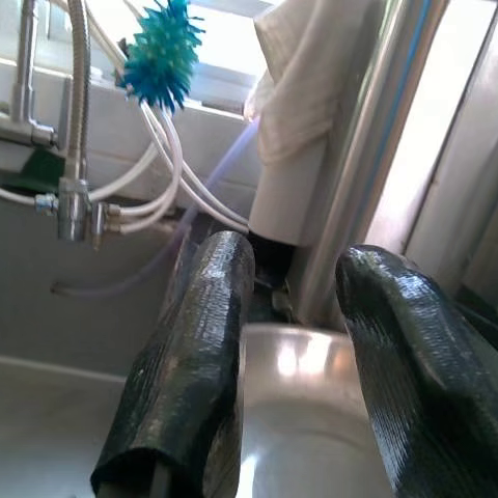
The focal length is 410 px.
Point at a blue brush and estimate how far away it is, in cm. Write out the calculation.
Pixel: (161, 56)
Edges: (134, 43), (197, 61)
Span in the image = √((197 - 134)² + (61 - 43)²) = 66 px
Actual span ≈ 5.3 cm
Distance = focal length · actual span / span in the image = 410 · 5.3 / 66 = 32.9 cm
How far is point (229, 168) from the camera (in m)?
0.488
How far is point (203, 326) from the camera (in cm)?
6.1
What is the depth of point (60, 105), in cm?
46.0
